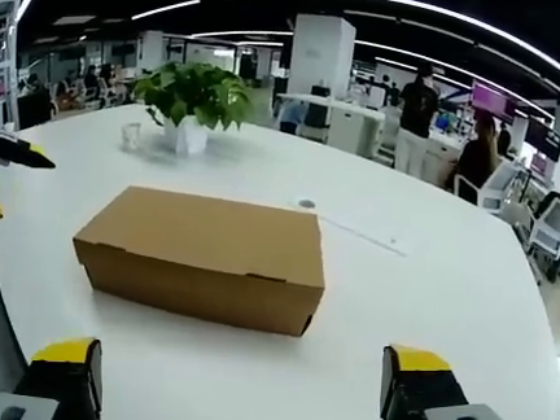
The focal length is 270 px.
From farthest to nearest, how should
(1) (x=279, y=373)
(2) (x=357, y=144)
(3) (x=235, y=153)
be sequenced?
(2) (x=357, y=144), (3) (x=235, y=153), (1) (x=279, y=373)

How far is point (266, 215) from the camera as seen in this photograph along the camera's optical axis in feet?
1.23

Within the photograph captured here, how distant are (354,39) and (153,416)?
6.69 m

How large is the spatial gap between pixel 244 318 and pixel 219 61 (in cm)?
622.5

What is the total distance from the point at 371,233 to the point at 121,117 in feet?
4.65

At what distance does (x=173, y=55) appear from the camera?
5.24m

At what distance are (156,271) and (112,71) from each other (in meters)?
6.73

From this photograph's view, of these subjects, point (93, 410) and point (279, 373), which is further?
point (279, 373)

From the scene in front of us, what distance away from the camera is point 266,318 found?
29.6 cm

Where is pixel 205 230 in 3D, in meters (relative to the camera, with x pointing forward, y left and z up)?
(0.321, 0.089, -0.024)

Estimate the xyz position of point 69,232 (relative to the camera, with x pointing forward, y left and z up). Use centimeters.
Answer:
(38.9, 37.8, -4.0)

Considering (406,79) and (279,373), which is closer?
(279,373)

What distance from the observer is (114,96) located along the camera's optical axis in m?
4.90

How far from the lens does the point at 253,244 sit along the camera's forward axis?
31.2cm

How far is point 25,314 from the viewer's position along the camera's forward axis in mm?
223

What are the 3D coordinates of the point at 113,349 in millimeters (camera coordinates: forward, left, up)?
(236, 181, -158)

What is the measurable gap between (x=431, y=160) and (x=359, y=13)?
3.66 metres

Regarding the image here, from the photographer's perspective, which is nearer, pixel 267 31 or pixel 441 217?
pixel 441 217

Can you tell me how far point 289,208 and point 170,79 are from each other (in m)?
0.46

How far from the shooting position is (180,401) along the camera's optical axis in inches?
8.21

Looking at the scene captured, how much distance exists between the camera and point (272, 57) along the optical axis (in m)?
5.49

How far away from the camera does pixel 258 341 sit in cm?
29.6

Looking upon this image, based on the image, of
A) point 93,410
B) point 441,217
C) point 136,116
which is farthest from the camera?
point 136,116
